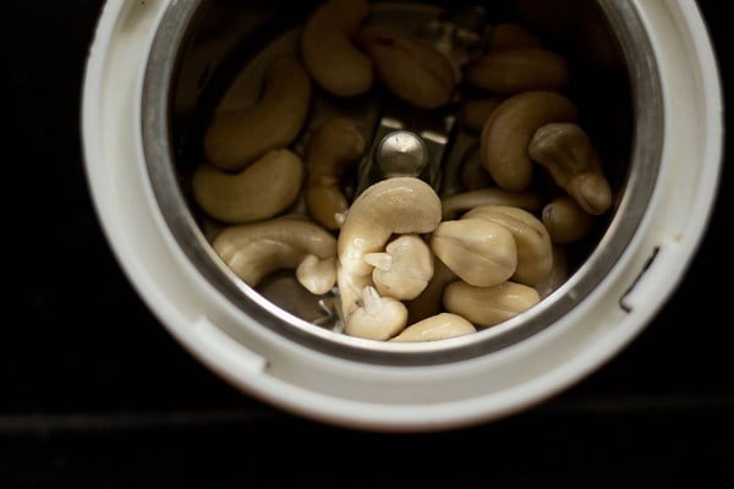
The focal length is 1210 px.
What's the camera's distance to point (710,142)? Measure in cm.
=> 21.2 centimeters.
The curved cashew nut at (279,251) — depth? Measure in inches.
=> 9.2 inches.
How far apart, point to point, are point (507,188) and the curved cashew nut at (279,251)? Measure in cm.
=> 4.5 centimeters.
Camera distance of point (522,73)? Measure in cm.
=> 23.7 centimeters.
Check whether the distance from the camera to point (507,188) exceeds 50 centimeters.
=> No.
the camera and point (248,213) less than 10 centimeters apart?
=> No.
